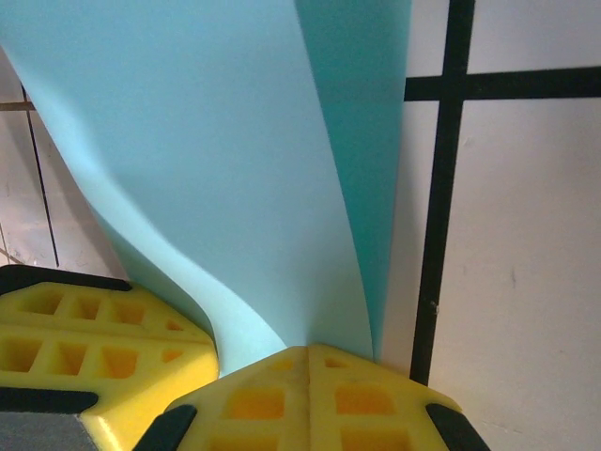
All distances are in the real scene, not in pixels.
As the crow flies, point 452,107 to point 461,321 is 0.038 metres.
The distance from point 366,291 to point 115,206 is 0.103 metres.
The straight-line distance between point 119,414 and point 253,67 is 0.088 metres.
Point 119,414 appears at a camera distance of 0.089 metres.
Of point 452,107 and point 209,349, the shallower in depth is point 452,107.
Of point 366,291 and point 115,206, the one sitting further away is point 115,206.
The camera sees point 461,321 at a depth of 0.068 metres.
